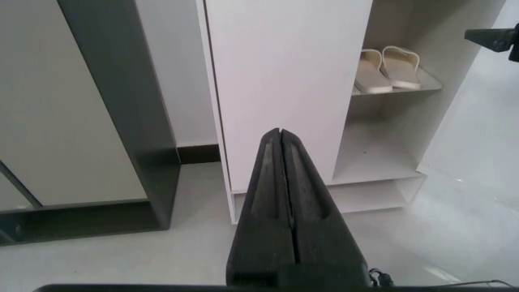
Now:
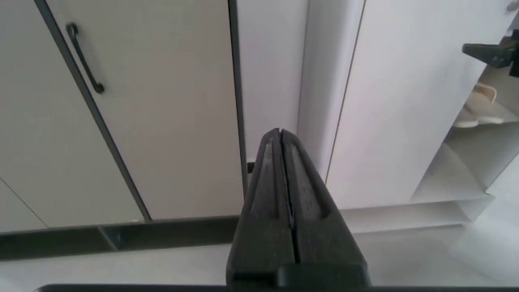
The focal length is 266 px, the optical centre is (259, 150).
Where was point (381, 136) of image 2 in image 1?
[273, 103]
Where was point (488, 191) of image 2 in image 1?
[418, 169]
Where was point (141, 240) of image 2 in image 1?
[46, 231]
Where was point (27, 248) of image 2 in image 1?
out of view
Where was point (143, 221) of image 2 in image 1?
[31, 207]
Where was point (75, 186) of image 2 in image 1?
out of view
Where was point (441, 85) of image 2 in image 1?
[325, 38]
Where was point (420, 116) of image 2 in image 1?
[312, 77]
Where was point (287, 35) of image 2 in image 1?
[188, 0]
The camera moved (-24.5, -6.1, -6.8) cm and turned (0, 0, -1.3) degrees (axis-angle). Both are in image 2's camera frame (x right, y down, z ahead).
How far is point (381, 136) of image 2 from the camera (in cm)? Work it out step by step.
Same point in image 1: (273, 103)
Lens distortion: small
With the camera's turn undone = (273, 103) rotated by (0, 0, 1.3) degrees = (274, 103)
Shift in x = 274 − 381 = -107 px
Pixels from centre = 274 − 259 = 15 px
Depth = (focal length × move right − pixels from centre × move ahead) ÷ shift = (266 × (-24.5) − 15 × (-6.8)) ÷ (-107) = (-6517 − (-102)) ÷ (-107) = -6415 ÷ (-107) = 60.0 cm
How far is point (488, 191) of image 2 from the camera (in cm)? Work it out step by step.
Same point in image 1: (418, 169)
Lens distortion: small
With the camera's turn undone = (418, 169) rotated by (0, 0, 1.3) degrees = (418, 173)
Shift in x = 418 − 488 = -70 px
Pixels from centre = 418 − 259 = 159 px
Depth = (focal length × move right − pixels from centre × move ahead) ÷ shift = (266 × (-24.5) − 159 × (-6.8)) ÷ (-70) = (-6517 − (-1081.2)) ÷ (-70) = -5435.8 ÷ (-70) = 77.7 cm
